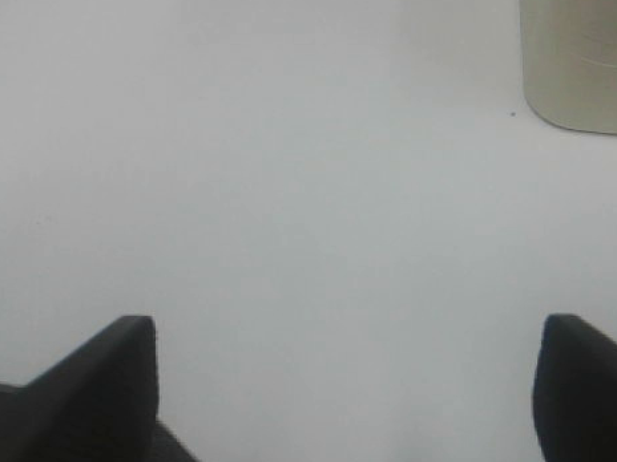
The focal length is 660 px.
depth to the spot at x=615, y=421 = 9.2 centimetres
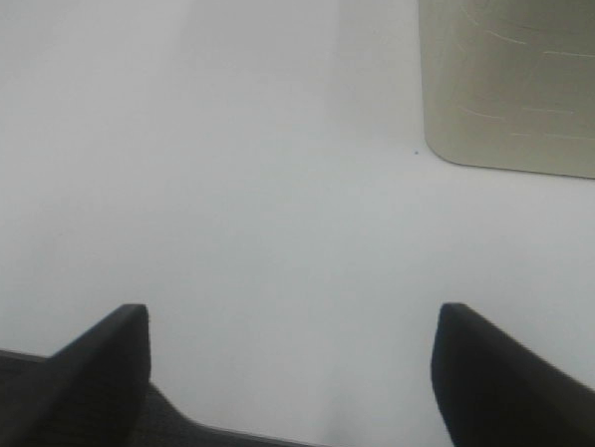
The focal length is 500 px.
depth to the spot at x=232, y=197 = 38.1 centimetres
